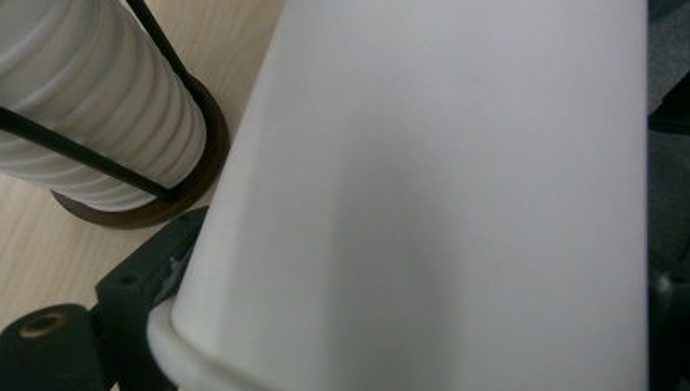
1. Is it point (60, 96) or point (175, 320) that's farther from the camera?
point (60, 96)
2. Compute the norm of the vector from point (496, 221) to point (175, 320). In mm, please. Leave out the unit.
56
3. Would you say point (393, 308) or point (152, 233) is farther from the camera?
point (152, 233)
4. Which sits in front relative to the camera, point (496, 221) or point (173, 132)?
point (496, 221)
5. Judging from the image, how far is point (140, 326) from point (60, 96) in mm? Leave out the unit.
105
